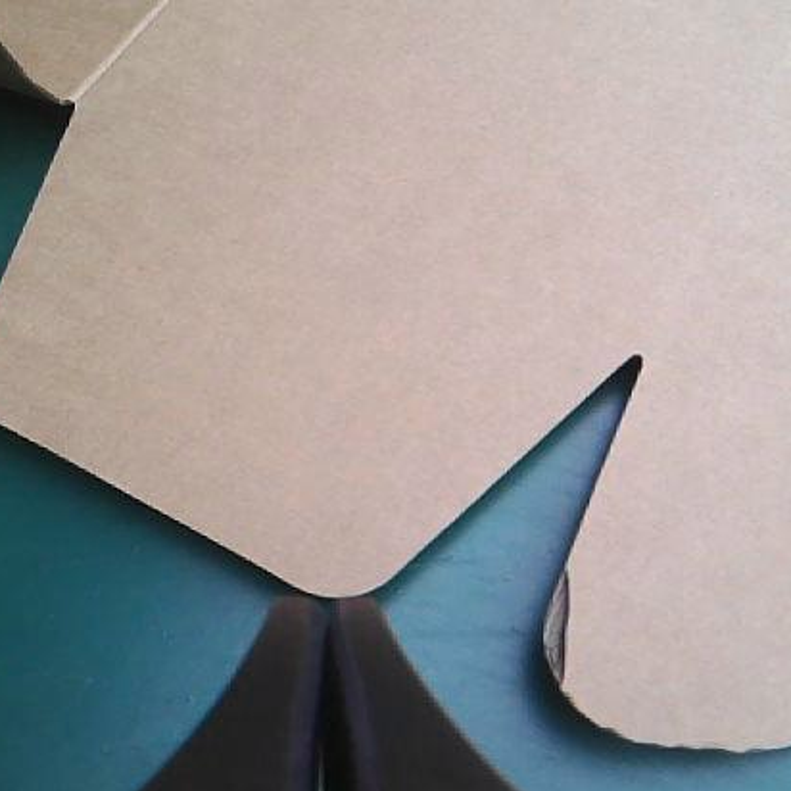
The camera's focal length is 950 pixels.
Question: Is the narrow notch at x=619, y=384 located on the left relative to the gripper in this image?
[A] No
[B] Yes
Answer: A

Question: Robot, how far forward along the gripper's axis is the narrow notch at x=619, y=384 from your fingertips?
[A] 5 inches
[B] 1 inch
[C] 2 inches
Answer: A

